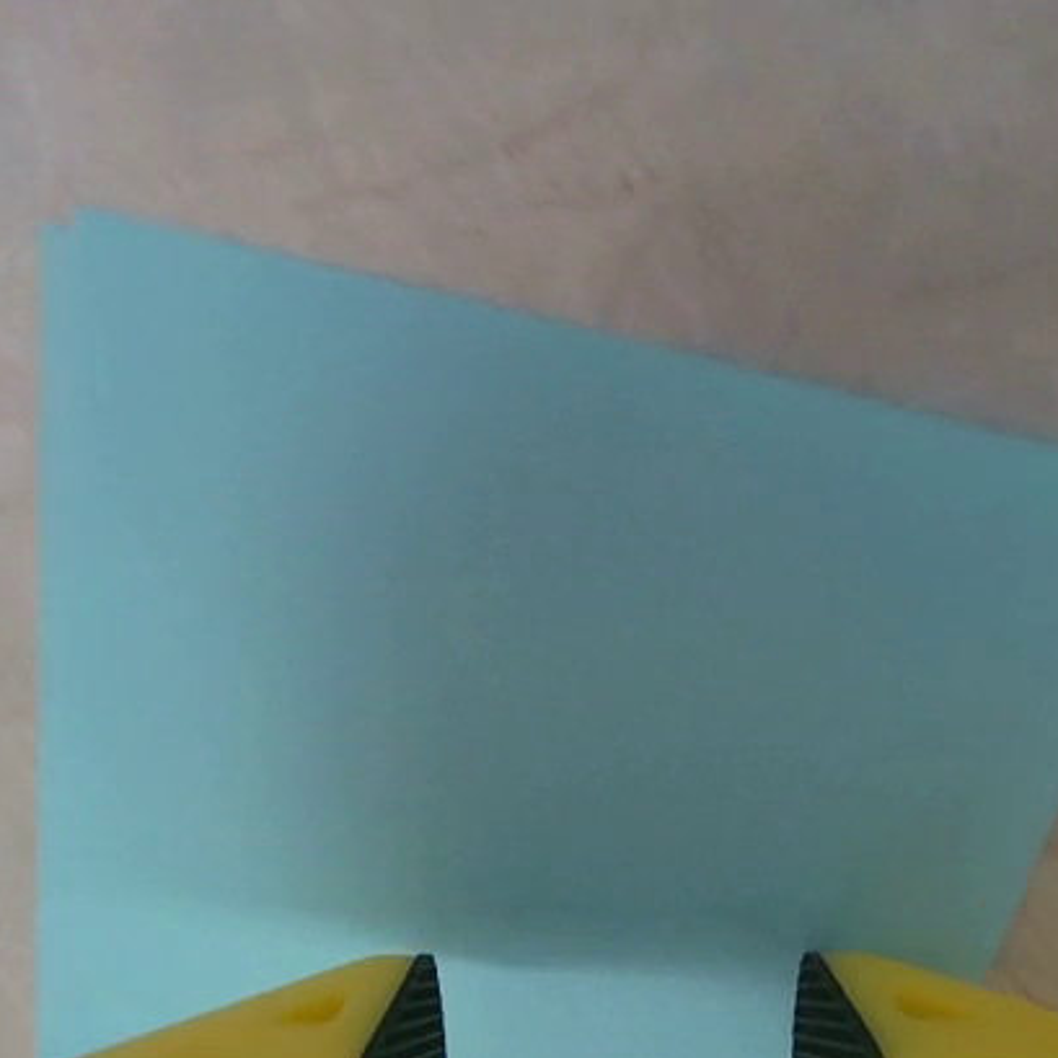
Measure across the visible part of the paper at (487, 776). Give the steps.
True size ≈ 9.6 cm
Edges: (42, 666), (1014, 906)
Apparent size = √((1014 − 42)² + (906 − 666)²) = 1001 px
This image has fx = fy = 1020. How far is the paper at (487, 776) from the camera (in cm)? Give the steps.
Distance from the camera = focal length × true size / apparent size = 1020 × 9.6 / 1001 = 9.8 cm
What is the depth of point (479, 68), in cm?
7.7
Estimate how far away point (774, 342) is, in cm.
7.8
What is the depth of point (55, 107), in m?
0.086
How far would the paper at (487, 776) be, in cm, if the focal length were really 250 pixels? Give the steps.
Distance from the camera = focal length × true size / apparent size = 250 × 9.6 / 1001 = 2.4 cm
